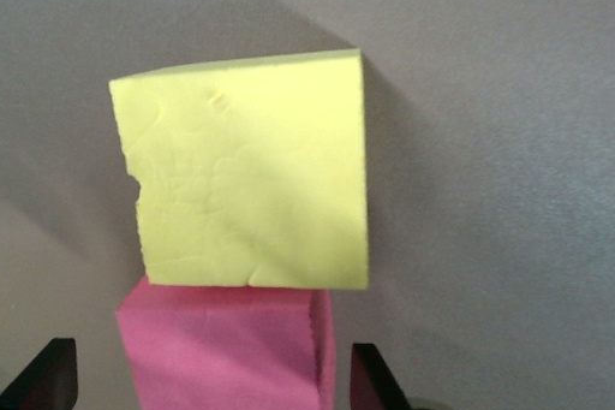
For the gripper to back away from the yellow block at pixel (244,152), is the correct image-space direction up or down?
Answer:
down
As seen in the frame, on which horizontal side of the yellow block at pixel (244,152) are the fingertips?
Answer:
left
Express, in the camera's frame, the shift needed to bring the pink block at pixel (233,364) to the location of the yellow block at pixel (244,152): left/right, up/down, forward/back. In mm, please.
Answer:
right: 3 mm / up: 61 mm / back: 20 mm
